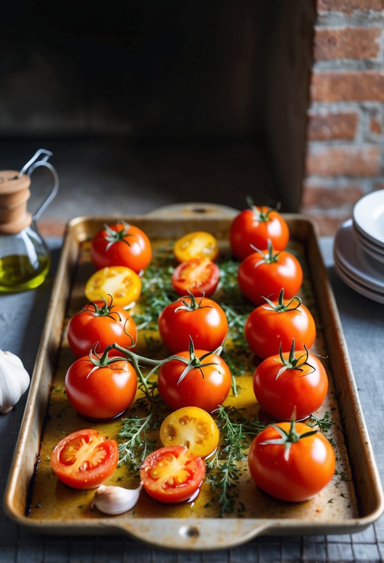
Question: Quick question, how long is the garlic clove at pixel x=115, y=498?
1) 0.9 inches
2) 2.5 inches
3) 1.5 inches
Answer: 3

Question: Is the width of the halved red tomato at pixel x=84, y=459 above 4 inches?
1) No
2) Yes
Answer: 1

Question: What gripper opening do I need for the garlic clove at pixel x=115, y=498?
1) 0.4 inches
2) 0.9 inches
Answer: 2

